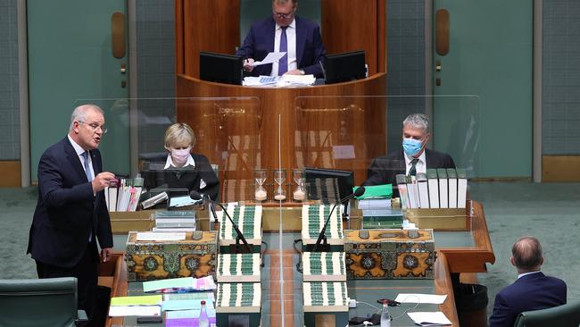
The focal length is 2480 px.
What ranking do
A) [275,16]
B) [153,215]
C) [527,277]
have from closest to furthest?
[527,277] → [153,215] → [275,16]

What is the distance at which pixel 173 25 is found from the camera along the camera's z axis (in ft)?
66.2

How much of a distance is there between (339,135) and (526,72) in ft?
22.1

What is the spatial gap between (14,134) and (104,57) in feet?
3.31

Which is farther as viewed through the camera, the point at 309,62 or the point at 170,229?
the point at 309,62

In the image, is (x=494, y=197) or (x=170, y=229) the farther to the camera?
(x=494, y=197)

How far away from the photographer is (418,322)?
10320 mm

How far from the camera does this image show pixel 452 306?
10.7 m

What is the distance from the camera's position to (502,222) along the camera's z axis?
18422 millimetres

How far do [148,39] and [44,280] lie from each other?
385 inches

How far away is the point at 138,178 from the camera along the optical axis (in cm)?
1296

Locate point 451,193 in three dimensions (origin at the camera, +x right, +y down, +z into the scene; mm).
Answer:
(830, 153, 12719)

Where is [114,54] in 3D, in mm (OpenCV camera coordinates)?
(-1422, -879, 20125)

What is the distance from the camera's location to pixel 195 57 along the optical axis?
17.9 metres

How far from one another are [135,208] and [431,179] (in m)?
1.52

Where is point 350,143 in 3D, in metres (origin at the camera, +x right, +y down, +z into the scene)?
(0.34, -0.11, 13.97)

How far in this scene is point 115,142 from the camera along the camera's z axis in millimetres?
14234

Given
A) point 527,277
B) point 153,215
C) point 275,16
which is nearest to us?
point 527,277

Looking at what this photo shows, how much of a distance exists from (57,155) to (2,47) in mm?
8591

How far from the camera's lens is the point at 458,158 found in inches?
529

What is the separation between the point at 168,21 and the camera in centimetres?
2020

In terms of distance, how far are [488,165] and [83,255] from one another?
926 cm

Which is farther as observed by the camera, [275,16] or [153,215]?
[275,16]
